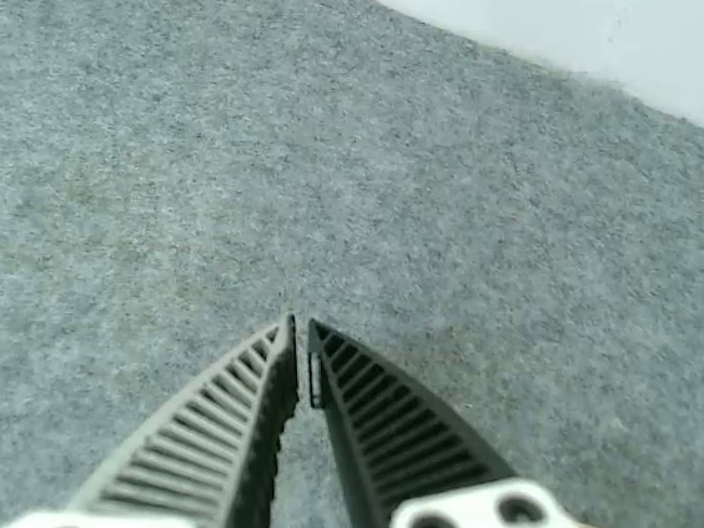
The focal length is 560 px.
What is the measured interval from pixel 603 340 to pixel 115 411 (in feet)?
0.732

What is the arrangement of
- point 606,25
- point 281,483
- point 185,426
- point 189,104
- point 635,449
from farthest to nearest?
1. point 606,25
2. point 189,104
3. point 635,449
4. point 281,483
5. point 185,426

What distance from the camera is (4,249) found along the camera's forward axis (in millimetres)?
240

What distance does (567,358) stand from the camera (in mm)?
267

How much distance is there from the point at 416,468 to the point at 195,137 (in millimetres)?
237

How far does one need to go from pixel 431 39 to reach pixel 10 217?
25.6 centimetres

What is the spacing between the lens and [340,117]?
0.310 m

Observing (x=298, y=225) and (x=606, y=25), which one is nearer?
(x=298, y=225)

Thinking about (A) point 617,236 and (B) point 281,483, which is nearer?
(B) point 281,483

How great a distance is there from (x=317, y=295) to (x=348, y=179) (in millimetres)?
69

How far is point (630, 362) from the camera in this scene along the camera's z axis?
27.3 centimetres

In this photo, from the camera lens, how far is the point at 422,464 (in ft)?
0.286

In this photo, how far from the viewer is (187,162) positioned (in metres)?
0.277

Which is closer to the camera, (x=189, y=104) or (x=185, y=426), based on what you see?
(x=185, y=426)

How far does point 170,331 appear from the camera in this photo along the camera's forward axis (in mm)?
236

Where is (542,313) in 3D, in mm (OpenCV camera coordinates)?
(94, 25, 277)

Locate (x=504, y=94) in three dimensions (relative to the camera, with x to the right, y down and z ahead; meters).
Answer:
(0.094, -0.104, 0.345)

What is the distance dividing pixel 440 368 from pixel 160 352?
120 millimetres

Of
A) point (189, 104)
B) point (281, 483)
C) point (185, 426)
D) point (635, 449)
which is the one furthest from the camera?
point (189, 104)

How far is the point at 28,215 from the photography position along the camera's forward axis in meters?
0.249

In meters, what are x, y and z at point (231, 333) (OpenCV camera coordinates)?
(-0.051, 0.030, 0.241)

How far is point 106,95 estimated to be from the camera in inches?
11.28

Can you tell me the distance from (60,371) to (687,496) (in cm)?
27.0
